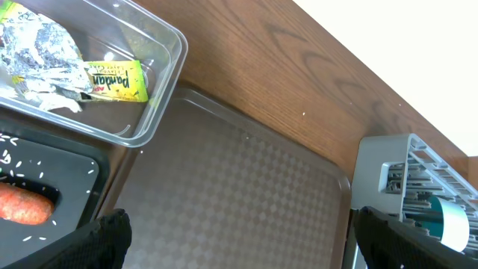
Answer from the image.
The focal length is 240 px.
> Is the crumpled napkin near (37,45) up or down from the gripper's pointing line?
The gripper should go up.
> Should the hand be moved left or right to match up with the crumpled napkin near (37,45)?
Hmm, left.
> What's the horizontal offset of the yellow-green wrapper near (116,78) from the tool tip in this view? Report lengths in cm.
That's 15 centimeters to the left.
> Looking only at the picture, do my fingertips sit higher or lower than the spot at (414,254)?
The fingertips are higher in the picture.
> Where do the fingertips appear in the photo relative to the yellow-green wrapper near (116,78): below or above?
The fingertips appear below the yellow-green wrapper near (116,78) in the photo.
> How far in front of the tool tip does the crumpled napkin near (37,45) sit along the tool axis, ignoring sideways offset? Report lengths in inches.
7 inches forward.
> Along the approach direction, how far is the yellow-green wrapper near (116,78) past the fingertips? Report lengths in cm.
23 centimeters along the approach axis.
